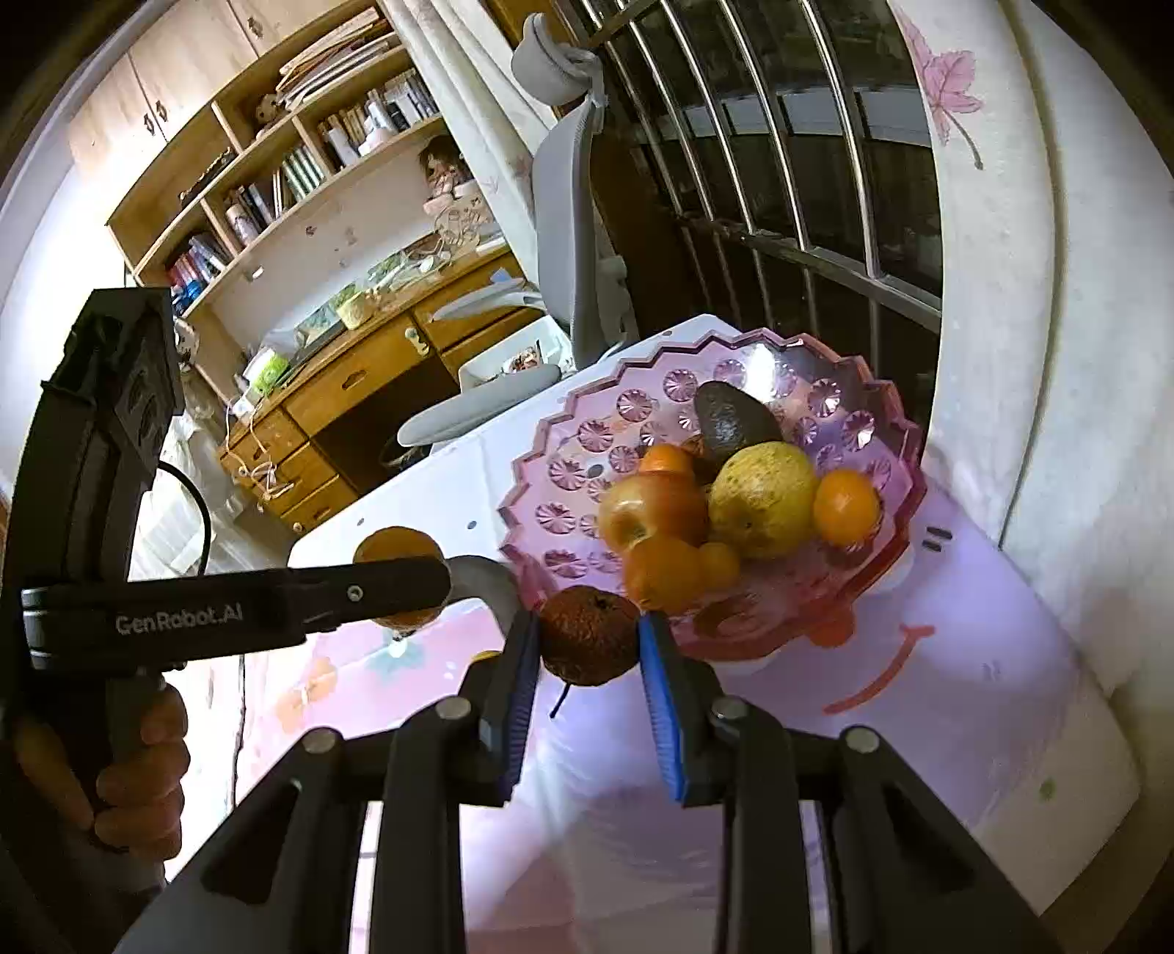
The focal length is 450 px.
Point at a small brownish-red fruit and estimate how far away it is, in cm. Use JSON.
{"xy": [591, 635], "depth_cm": 11.4}
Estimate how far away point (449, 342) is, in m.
1.13
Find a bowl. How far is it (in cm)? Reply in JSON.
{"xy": [580, 434], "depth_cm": 35.8}
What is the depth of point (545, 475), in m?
0.33
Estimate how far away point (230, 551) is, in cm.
119.1
